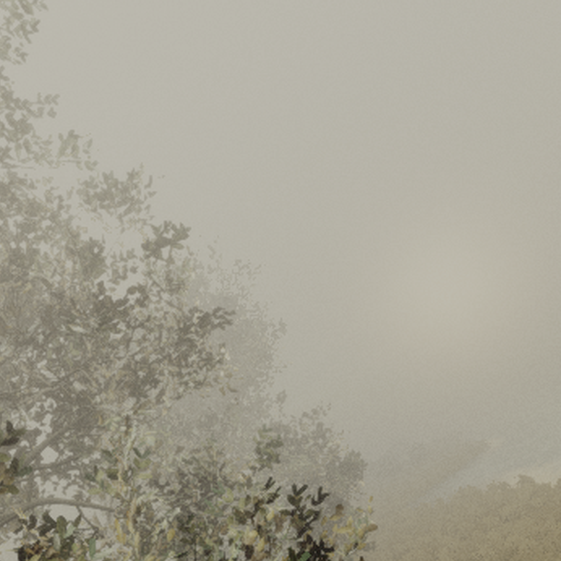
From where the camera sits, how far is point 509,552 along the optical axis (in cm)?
1391

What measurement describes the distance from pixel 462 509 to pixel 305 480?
682 cm

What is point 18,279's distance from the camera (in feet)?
26.8

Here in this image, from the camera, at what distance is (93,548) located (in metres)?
4.18

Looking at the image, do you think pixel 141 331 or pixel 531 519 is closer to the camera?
pixel 531 519

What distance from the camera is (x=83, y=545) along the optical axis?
5.41 m

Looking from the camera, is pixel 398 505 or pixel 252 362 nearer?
pixel 252 362

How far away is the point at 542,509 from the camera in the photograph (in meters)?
15.1

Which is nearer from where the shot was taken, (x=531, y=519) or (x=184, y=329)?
(x=184, y=329)

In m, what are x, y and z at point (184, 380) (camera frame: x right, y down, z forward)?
(-1.75, 1.83, 8.95)

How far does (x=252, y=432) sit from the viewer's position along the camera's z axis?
26334 mm

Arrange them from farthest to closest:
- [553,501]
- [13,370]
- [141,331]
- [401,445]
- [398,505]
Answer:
[401,445], [398,505], [141,331], [553,501], [13,370]

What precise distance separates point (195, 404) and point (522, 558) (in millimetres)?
15499

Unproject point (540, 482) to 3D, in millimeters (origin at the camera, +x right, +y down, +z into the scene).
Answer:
(10633, 8485, 21298)

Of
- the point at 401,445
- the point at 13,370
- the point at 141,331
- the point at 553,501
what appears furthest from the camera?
the point at 401,445

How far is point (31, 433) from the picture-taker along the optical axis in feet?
31.1

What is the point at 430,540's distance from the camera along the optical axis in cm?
1847

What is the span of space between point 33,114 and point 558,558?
15458 mm

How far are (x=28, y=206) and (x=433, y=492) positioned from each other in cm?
2981

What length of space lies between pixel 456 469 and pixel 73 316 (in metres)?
34.1

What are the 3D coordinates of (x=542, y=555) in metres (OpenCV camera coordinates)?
(6.32, 6.75, 12.24)
